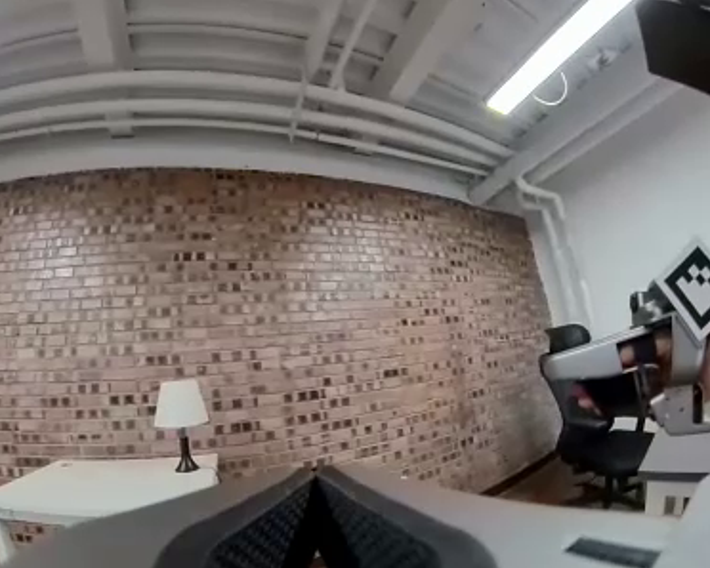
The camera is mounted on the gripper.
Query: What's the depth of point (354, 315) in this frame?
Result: 162 cm
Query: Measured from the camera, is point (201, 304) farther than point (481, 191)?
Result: no
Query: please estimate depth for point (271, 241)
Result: 154 cm
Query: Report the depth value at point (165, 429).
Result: 100 cm
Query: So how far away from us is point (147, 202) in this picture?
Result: 130 cm
